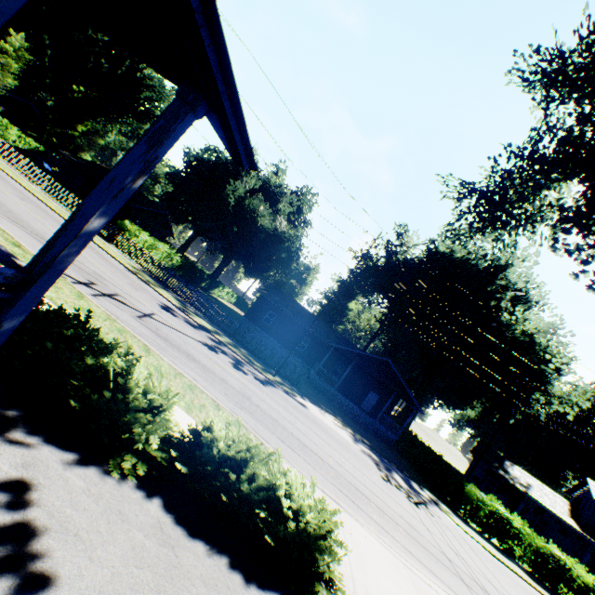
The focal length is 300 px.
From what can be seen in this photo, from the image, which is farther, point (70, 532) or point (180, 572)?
point (180, 572)

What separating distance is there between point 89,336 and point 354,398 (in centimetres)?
3267

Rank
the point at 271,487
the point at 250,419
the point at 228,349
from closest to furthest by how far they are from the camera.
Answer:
the point at 271,487 → the point at 250,419 → the point at 228,349

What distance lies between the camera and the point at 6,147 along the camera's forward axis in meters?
23.5

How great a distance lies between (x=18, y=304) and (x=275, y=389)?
48.7 ft

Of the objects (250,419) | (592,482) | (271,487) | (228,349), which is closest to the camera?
(271,487)

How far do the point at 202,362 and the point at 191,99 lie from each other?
10313 millimetres

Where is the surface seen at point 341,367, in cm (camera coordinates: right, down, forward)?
(658, 1045, 4431)

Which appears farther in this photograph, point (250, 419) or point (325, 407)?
point (325, 407)

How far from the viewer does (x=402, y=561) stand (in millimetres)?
7969

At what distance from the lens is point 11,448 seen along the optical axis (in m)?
3.56

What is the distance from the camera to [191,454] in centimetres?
501

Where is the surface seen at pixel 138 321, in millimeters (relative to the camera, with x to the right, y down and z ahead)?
(-5886, 880, 11047)

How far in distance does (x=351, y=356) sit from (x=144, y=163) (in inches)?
1128

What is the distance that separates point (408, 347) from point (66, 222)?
196 feet

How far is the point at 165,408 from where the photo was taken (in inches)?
196

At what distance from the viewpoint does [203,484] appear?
16.0ft

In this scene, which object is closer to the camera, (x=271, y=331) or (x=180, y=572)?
(x=180, y=572)

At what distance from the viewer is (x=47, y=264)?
2.80 m

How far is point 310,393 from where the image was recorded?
80.0 feet

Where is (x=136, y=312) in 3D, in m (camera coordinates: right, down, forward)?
(-6.35, 0.60, 11.72)

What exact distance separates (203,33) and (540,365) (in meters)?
44.8

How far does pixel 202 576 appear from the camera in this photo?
12.3 ft
